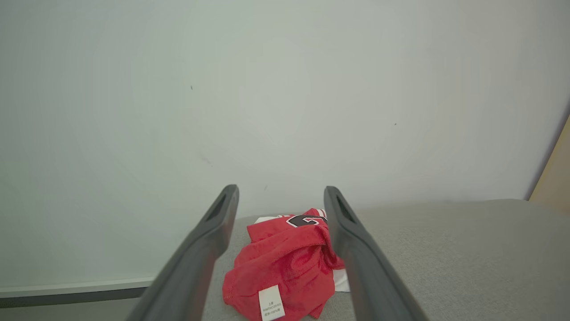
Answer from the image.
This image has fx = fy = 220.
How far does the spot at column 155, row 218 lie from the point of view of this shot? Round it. 57 cm.
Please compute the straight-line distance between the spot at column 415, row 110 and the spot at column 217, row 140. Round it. 55 cm.
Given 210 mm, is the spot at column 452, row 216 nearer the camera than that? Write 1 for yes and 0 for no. 0
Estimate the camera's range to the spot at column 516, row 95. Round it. 67 cm.
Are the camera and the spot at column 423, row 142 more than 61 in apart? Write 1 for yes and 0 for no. 0
